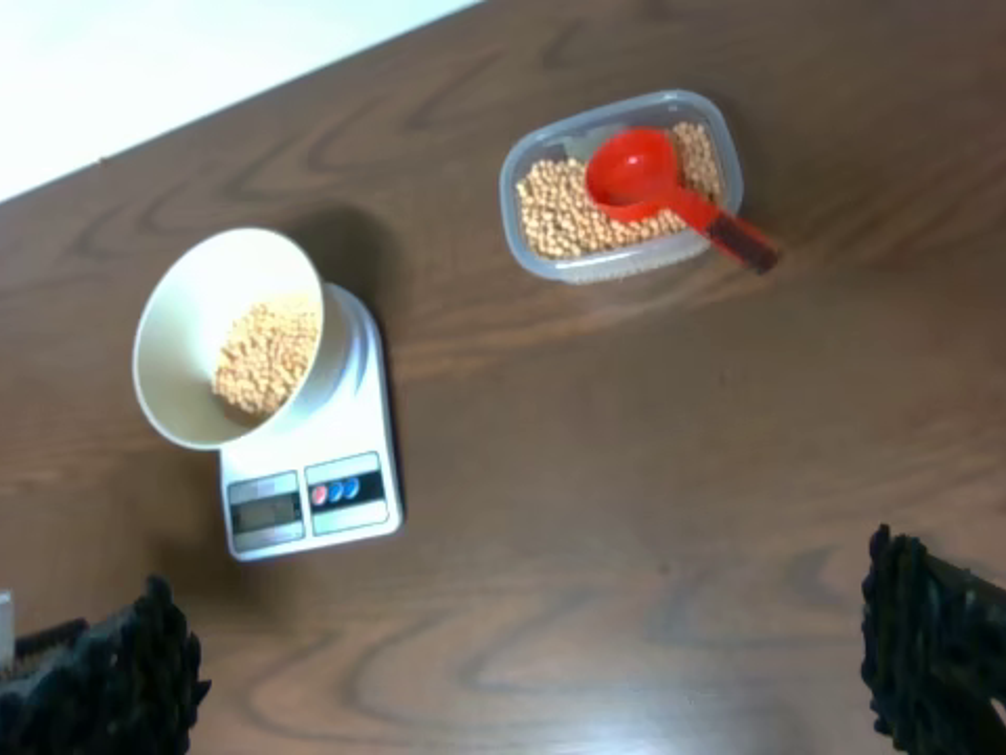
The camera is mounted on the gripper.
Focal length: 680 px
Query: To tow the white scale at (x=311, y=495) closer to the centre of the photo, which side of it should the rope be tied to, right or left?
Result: Right.
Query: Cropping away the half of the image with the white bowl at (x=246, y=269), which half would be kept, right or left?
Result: Right.
